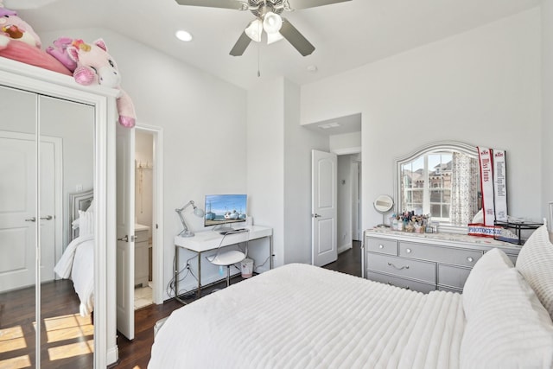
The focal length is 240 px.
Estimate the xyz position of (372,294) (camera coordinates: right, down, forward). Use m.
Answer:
(0.59, 0.67, 1.44)

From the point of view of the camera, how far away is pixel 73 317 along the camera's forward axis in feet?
5.30

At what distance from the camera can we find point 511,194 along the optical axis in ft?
7.45

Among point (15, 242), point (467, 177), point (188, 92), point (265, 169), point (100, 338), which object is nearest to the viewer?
point (15, 242)

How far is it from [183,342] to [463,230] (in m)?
2.77

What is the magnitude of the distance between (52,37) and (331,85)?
312 centimetres

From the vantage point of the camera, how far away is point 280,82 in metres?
3.51

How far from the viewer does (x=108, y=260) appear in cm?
175

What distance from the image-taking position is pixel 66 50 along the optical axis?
1598 mm

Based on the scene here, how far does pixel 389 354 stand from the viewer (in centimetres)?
89

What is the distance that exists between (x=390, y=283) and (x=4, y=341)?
116 inches

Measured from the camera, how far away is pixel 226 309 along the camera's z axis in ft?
3.97

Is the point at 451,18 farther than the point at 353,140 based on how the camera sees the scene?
No

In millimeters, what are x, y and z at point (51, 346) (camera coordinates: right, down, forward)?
(-1460, 1048, 1531)

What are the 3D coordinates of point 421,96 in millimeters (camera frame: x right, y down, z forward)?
(1689, -1028, 2754)

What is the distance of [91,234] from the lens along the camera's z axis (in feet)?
5.55

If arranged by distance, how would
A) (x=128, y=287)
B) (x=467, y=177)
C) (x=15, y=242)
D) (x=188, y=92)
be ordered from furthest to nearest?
1. (x=188, y=92)
2. (x=467, y=177)
3. (x=128, y=287)
4. (x=15, y=242)

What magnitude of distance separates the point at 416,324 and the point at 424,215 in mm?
1912

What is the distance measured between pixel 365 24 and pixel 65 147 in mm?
2777

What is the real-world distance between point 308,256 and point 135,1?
12.3ft

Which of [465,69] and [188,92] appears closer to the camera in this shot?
[465,69]

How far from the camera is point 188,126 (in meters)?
3.10

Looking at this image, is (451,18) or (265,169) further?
(265,169)
